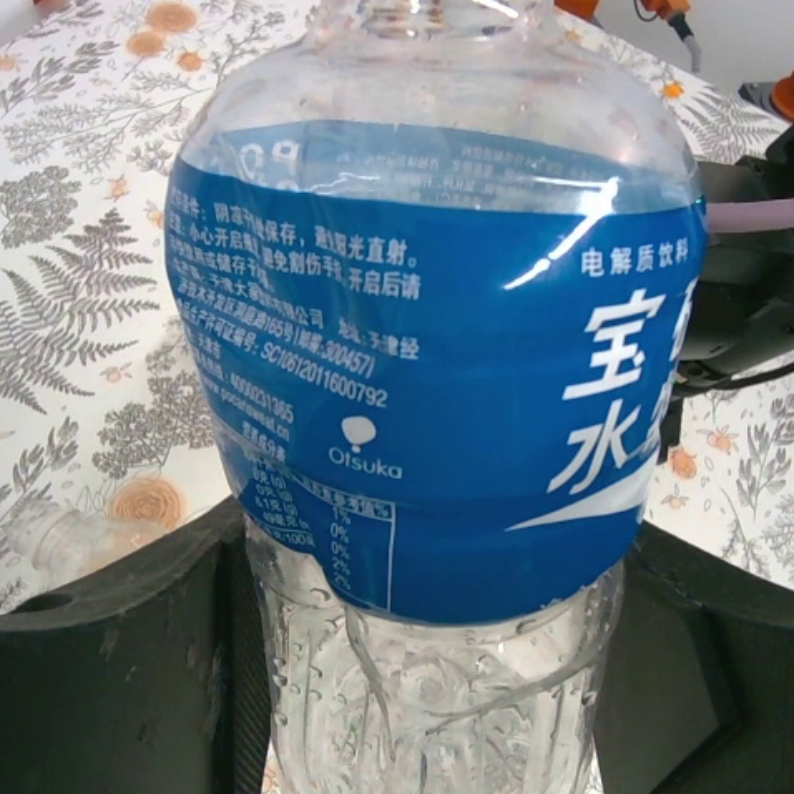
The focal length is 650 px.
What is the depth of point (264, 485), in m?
0.08
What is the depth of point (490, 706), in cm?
8.9
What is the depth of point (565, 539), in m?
0.07
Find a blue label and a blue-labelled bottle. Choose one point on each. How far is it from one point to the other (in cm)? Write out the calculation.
Blue label: pixel (437, 382), depth ≈ 6.0 cm
Blue-labelled bottle: pixel (437, 225), depth ≈ 5.6 cm
Difference in the image plane ≈ 1.3 cm
Depth difference = 6.0 - 5.6 = 0.4 cm
Total distance = √(difference in the image plane² + depth difference²) = √(1.3² + 0.4²) = 1.4 cm
